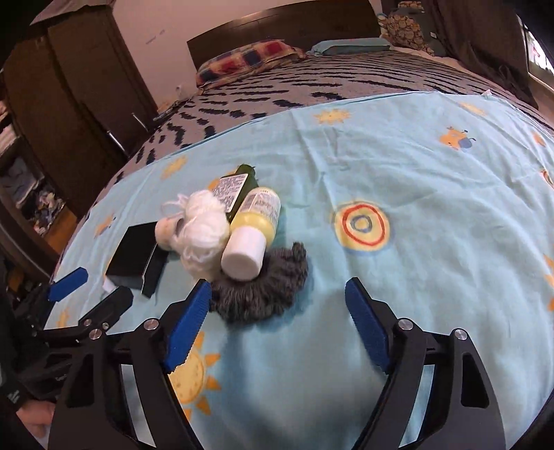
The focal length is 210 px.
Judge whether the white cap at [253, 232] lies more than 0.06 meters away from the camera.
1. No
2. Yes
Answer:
2
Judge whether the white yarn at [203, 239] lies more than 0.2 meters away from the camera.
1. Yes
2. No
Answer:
2
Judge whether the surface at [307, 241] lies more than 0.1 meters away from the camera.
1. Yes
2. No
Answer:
1
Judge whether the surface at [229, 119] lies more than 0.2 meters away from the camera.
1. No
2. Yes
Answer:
2
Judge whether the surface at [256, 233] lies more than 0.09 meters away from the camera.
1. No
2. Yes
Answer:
2
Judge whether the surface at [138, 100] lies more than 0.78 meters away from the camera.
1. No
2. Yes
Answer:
2
